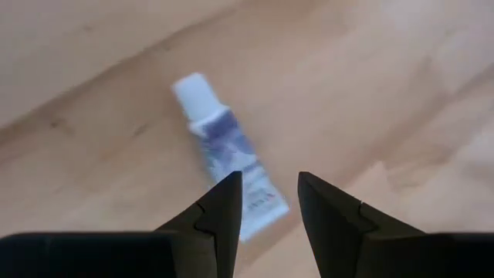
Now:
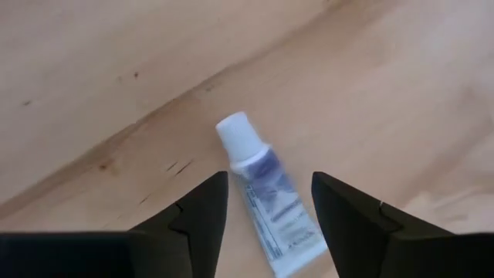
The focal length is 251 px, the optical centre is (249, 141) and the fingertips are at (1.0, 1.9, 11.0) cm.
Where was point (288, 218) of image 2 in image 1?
[247, 179]
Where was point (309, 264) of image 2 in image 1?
[271, 225]
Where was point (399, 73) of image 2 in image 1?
[358, 44]
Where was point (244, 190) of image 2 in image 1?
[201, 150]
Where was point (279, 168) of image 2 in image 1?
[237, 130]
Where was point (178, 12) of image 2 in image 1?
out of view
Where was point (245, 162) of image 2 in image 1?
[200, 122]
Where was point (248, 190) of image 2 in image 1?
[205, 150]
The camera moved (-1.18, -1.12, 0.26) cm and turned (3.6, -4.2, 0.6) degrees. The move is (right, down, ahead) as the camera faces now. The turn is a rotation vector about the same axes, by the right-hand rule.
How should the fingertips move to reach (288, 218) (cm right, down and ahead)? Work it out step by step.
In image 1: (247, 179)
Lens distortion: small
With the camera's turn undone = (247, 179) rotated by (-3.6, 4.2, -0.6) degrees = (266, 195)
Disparity in y = 195 − 218 = -23 px
Pixels from centre = 195 − 141 = 54 px
Depth = (focal length × move down − pixels from centre × move ahead) / disparity = (251 × (-1.12) − 54 × 0.26) / (-23) = (-281.12 − 14.04) / (-23) = -295.16 / (-23) = 12.8 cm
Right of the camera = (x − centre x) × depth / focal length = (288 − 249) × 12.8 / 251 = 2.0 cm
Down from the camera = (y − centre y) × depth / focal length = (218 − 141) × 12.8 / 251 = 3.9 cm
Offset = (right, down, depth) − fingertips = (2.0, 3.9, 12.8) − (1.0, 1.9, 11.0) = (1.0, 2.0, 1.8) cm
Between the fingers? no
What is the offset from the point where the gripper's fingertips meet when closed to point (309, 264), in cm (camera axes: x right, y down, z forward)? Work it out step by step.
In image 1: (271, 225)
Lens distortion: small
With the camera's turn undone = (271, 225) rotated by (-3.6, 4.2, -0.6) degrees = (291, 243)
Disparity in y = 243 − 264 = -21 px
Pixels from centre = 243 − 141 = 102 px
Depth = (focal length × move down − pixels from centre × move ahead) / disparity = (251 × (-1.12) − 102 × 0.26) / (-21) = (-281.12 − 26.52) / (-21) = -307.64 / (-21) = 14.6 cm
Right of the camera = (x − centre x) × depth / focal length = (309 − 249) × 14.6 / 251 = 3.5 cm
Down from the camera = (y − centre y) × depth / focal length = (264 − 141) × 14.6 / 251 = 7.2 cm
Offset = (right, down, depth) − fingertips = (3.5, 7.2, 14.6) − (1.0, 1.9, 11.0) = (2.5, 5.3, 3.6) cm
Between the fingers? no
